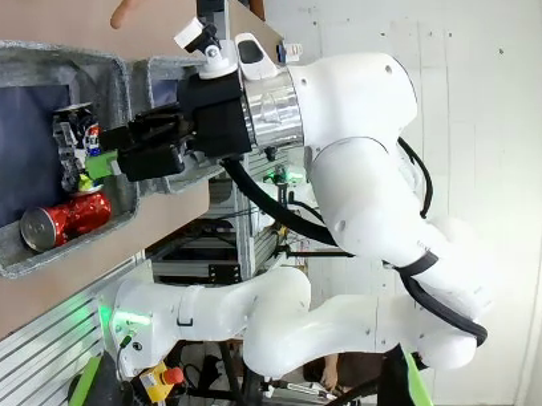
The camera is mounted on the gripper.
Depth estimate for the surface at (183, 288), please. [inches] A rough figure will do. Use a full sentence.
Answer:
The estimated depth of the surface at (183, 288) from the camera is 38 inches.
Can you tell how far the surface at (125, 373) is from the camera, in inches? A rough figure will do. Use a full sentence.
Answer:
The estimated depth of the surface at (125, 373) from the camera is 38 inches.
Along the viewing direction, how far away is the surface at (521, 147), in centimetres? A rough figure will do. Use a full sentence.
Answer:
In camera coordinates, the surface at (521, 147) has a depth of 315 centimetres.
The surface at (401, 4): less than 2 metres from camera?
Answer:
Nope.
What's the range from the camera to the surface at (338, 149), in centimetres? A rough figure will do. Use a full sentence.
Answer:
From where the picture was taken, the surface at (338, 149) is about 49 centimetres away.
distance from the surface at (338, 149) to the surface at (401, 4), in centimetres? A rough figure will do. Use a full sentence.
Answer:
The vector from the surface at (338, 149) to the surface at (401, 4) has a length of 311 centimetres.
